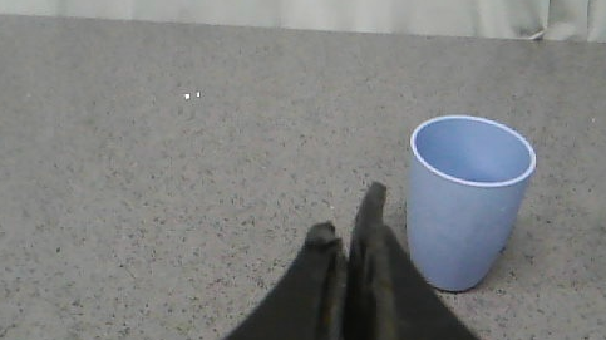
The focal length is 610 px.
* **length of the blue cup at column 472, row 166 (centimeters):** 11.8
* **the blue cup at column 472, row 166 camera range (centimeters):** 44.2
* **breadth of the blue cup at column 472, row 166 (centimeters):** 6.9
